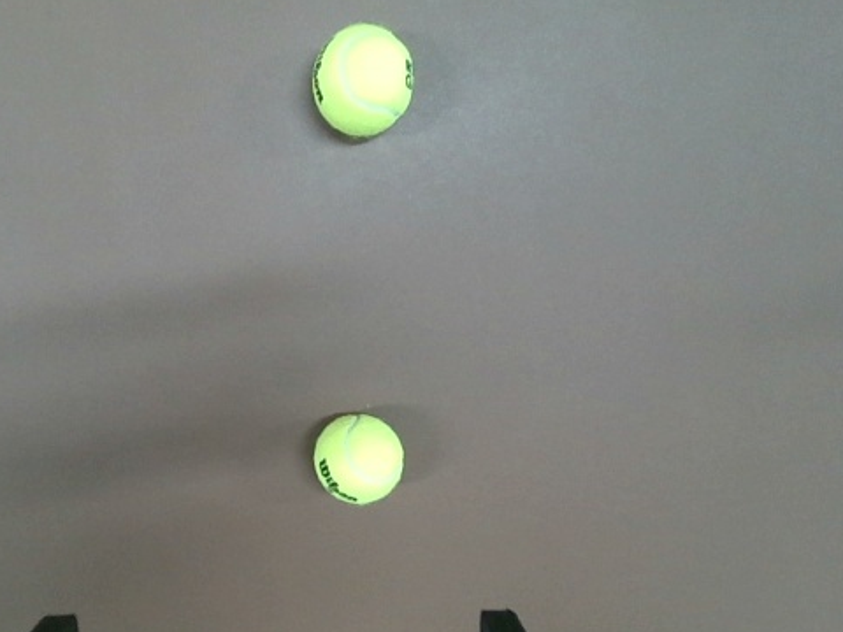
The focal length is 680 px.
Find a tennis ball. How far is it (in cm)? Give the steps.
Location: (362, 71)
Edges: (325, 117), (400, 43)
Apparent size = sqrt((400 - 325)^2 + (117 - 43)^2) = 105 px
Real size: about 6.5 cm
Depth = focal length * real size / apparent size = 680 * 6.5 / 105 = 42.1 cm
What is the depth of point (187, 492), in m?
0.560
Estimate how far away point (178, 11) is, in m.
0.464
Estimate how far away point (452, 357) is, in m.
0.534
